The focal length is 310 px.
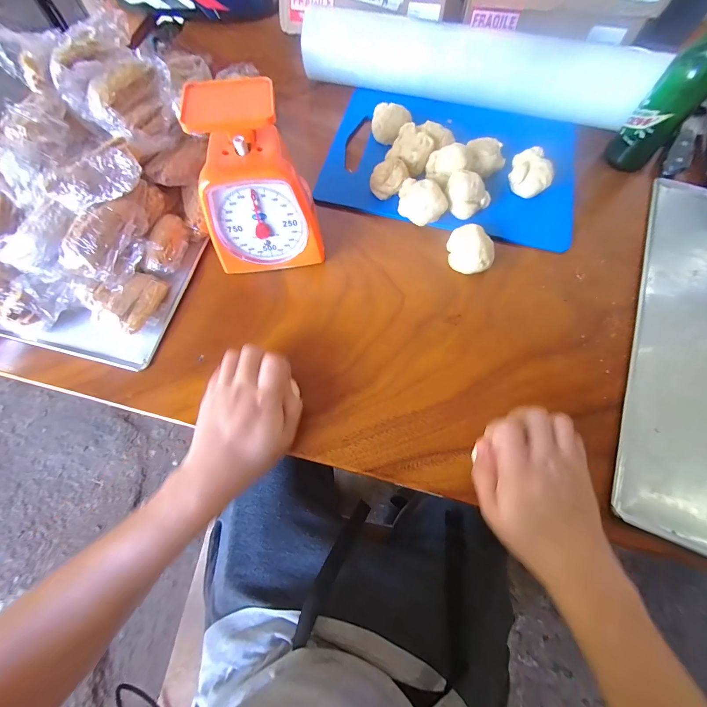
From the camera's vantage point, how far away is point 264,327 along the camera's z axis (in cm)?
36.1

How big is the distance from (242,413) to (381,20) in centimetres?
54.7

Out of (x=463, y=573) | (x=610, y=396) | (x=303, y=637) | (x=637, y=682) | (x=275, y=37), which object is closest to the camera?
(x=637, y=682)

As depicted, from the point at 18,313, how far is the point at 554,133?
71.8 centimetres

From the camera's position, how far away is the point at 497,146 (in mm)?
403

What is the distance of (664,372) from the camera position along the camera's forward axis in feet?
1.080

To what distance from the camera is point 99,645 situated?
0.245m

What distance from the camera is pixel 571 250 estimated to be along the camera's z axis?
0.393m

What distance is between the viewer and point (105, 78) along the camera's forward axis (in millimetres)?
320

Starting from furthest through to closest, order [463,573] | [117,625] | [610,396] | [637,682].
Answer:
[463,573]
[610,396]
[117,625]
[637,682]

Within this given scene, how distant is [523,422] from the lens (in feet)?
0.901

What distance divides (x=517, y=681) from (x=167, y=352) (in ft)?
3.701

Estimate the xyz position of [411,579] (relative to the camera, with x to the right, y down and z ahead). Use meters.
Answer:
(0.085, 0.332, 0.456)

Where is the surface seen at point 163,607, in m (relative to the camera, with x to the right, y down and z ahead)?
(-0.547, 0.730, 0.893)

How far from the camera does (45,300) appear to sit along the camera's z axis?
0.328m

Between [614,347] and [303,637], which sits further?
[303,637]

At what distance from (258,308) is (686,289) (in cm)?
50.7

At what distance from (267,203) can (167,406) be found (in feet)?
0.771

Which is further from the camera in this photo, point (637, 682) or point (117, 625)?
point (117, 625)

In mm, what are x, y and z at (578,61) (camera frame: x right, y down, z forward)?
(299, -388, 413)

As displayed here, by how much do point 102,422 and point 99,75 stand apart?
1.067m

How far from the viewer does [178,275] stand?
0.382 m

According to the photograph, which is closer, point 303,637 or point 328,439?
point 328,439
